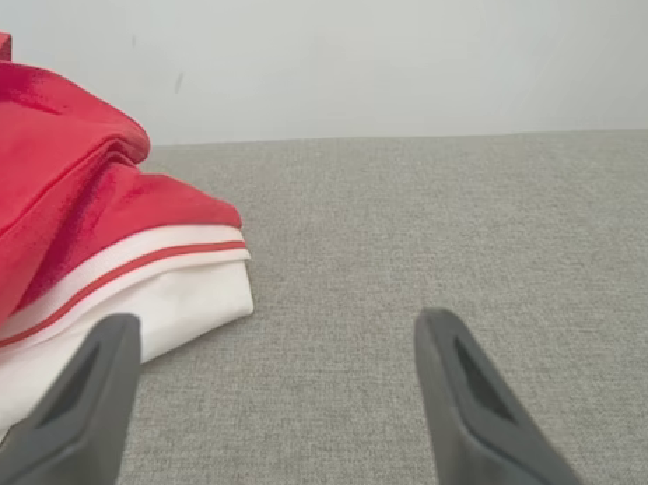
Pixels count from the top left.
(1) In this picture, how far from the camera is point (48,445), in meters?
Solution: 0.081
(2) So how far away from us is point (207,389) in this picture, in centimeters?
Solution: 23.2
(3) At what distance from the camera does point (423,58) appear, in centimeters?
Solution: 59.2
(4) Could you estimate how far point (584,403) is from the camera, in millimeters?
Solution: 227
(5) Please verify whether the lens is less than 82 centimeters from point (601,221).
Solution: Yes
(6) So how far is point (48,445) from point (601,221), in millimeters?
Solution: 304
